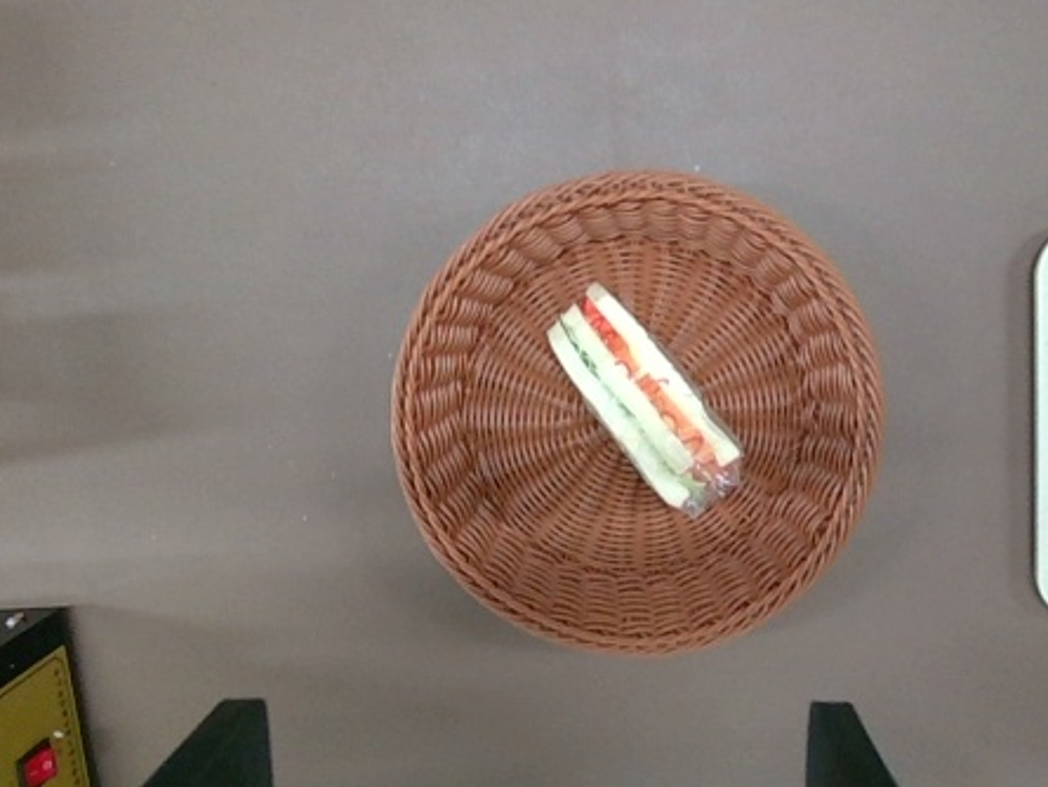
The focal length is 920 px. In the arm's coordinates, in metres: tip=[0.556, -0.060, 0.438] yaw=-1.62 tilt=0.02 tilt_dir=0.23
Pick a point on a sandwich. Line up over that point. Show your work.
Sandwich: at (641, 397)
Going straight down, the gripper lands at: (595, 404)
Error right in the image: about 0.027 m
Error up in the image: about 0.016 m
Image right, in the arm's axes = (cos(yaw), sin(yaw)) = (cos(-1.62), sin(-1.62)) = (-0.049, -0.999)
Image up, in the arm's axes = (-sin(yaw), cos(yaw)) = (0.999, -0.049)
Move = error right * image right + error up * image up = 0.027 * (-0.049, -0.999) + 0.016 * (0.999, -0.049) = (0.015, -0.028) m
Goal = tip + move = (0.556, -0.060) + (0.015, -0.028) = (0.571, -0.088) m
Distance to move = sqrt(0.015^2 + (-0.028)^2) = 0.032 m
Lined up to begin with (within 0.02 m)? 0.032 >= 0.02, so no
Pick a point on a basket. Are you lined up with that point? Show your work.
Basket: at (491, 528)
Going straight down, the gripper lands at: (595, 404)
Error right in the image: about -0.068 m
Error up in the image: about -0.077 m
Image right, in the arm's axes = (cos(yaw), sin(yaw)) = (cos(-1.62), sin(-1.62)) = (-0.049, -0.999)
Image up, in the arm's axes = (-sin(yaw), cos(yaw)) = (0.999, -0.049)
Move = error right * image right + error up * image up = -0.068 * (-0.049, -0.999) + (-0.077) * (0.999, -0.049) = (-0.074, 0.072) m
Goal = tip + move = (0.556, -0.060) + (-0.074, 0.072) = (0.482, 0.012) m
Distance to move = sqrt((-0.074)^2 + 0.072^2) = 0.103 m
Lined up (within 0.02 m)? 0.103 >= 0.02, so no
